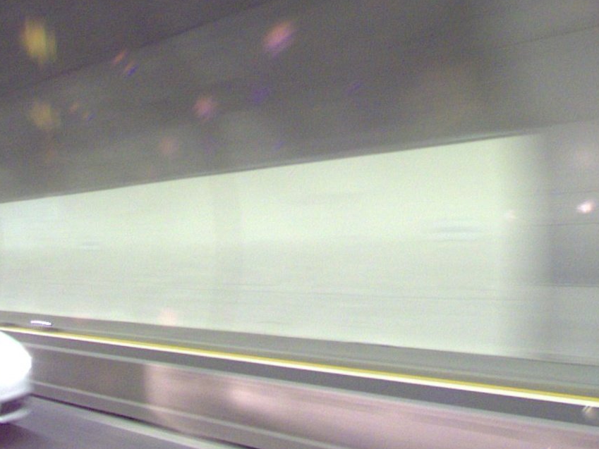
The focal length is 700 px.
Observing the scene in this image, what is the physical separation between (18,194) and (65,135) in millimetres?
3707

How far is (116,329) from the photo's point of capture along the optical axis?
14.2 metres

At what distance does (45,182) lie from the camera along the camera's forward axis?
59.0 feet

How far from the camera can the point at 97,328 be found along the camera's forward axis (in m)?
14.7

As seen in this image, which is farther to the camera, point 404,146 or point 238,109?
point 238,109

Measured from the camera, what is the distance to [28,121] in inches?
665

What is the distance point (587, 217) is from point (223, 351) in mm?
5882

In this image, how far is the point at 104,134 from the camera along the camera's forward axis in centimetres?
1549

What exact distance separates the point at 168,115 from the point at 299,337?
16.6ft

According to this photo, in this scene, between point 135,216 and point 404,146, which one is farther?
point 135,216

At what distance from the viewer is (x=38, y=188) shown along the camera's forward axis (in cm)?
1829

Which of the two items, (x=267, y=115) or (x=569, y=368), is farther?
(x=267, y=115)

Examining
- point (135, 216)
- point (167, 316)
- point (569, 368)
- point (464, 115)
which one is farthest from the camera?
point (135, 216)

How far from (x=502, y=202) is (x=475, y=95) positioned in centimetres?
150

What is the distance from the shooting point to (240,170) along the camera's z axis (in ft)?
43.4

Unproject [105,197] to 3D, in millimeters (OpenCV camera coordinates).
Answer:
(-4487, -614, 16432)

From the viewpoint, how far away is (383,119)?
10.8 m

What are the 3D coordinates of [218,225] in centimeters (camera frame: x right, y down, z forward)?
(-159, 3, 1393)

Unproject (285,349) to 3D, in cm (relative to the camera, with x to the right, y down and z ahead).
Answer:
(-22, 188, 1087)

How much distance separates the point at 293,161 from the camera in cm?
1231

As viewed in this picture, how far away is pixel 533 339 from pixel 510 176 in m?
2.19

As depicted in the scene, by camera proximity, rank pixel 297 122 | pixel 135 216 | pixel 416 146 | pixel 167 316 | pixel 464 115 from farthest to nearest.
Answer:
pixel 135 216
pixel 167 316
pixel 297 122
pixel 416 146
pixel 464 115

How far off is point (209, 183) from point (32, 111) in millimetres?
5407
